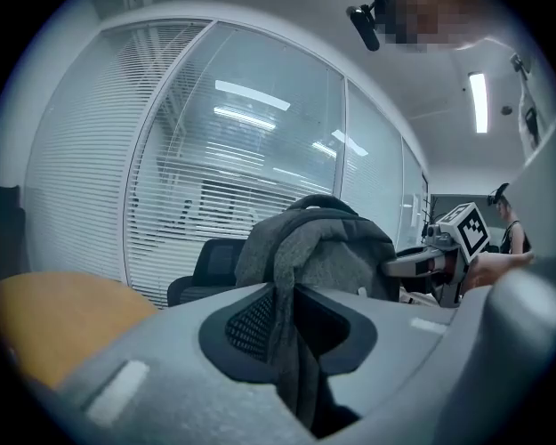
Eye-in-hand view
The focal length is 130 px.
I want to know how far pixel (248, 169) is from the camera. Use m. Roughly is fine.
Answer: 0.55 m
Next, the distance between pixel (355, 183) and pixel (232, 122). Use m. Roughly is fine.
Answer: 0.80 m
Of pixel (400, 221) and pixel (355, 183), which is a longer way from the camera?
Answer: pixel (400, 221)
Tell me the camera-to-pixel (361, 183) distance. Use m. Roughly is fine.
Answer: 0.83 m
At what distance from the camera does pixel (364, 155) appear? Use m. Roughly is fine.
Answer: 0.82 m
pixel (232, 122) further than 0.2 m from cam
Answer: yes
